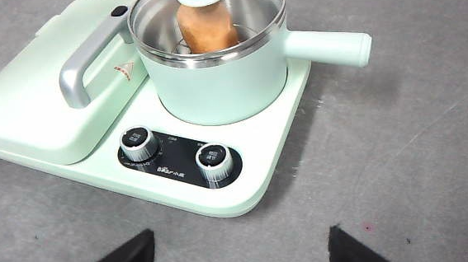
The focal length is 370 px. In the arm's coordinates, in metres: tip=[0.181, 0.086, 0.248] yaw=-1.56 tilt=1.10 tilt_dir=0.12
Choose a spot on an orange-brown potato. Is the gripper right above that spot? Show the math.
Orange-brown potato: pixel (205, 27)
Going straight down, the gripper lands: below the picture
Gap right in the picture ≈ -0.051 m
Gap up in the picture ≈ 0.277 m
Picture right, in the arm's axes = (cos(yaw), sin(yaw)) = (cos(-1.56), sin(-1.56)) = (0.011, -1.000)
Picture up, in the arm's axes = (-sin(yaw), cos(yaw)) = (1.000, 0.011)
Move = gap right · picture right + gap up · picture up = -0.051 · (0.011, -1.000) + 0.277 · (1.000, 0.011) = (0.276, 0.054) m
Target = tip + move = (0.181, 0.086) + (0.276, 0.054) = (0.457, 0.140) m
Length of the move = √(0.276² + 0.054²) = 0.281 m
Lined up (within 0.02 m)? 0.281 ≥ 0.02, so no
